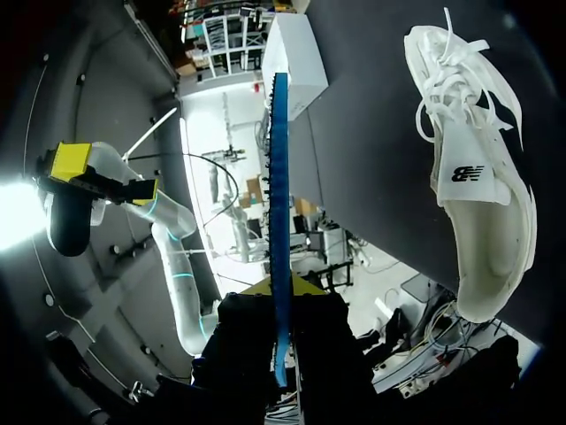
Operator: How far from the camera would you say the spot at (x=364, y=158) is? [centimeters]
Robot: around 35.3 cm
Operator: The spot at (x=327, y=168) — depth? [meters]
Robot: around 0.543 m
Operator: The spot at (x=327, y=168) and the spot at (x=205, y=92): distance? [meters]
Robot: around 5.067 m
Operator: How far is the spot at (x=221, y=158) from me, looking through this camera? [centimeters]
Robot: around 163.1 cm
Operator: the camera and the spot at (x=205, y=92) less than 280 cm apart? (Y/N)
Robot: N
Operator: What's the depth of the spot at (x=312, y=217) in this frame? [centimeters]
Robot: around 251.2 cm
